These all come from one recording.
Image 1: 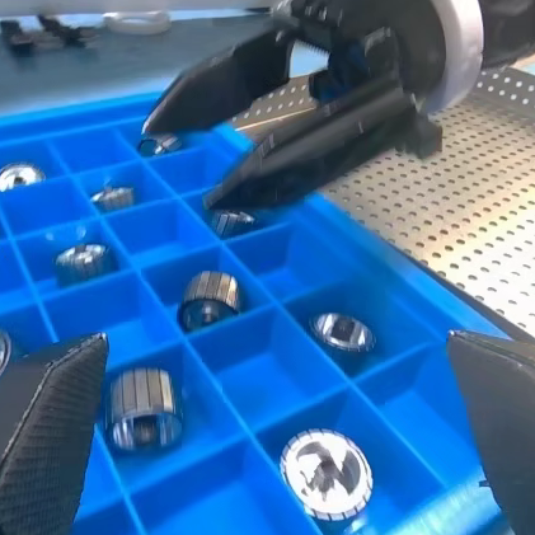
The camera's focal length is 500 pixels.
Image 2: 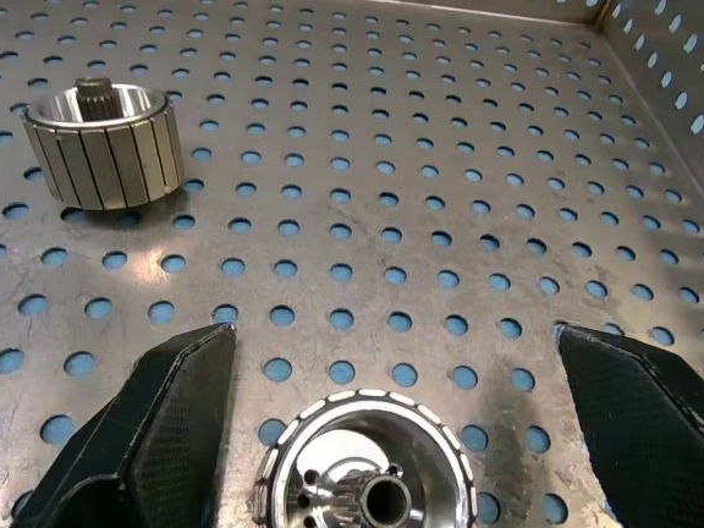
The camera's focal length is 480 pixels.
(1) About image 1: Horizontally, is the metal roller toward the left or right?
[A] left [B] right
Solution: [A]
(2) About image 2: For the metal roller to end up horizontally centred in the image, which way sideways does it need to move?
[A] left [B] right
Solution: [B]
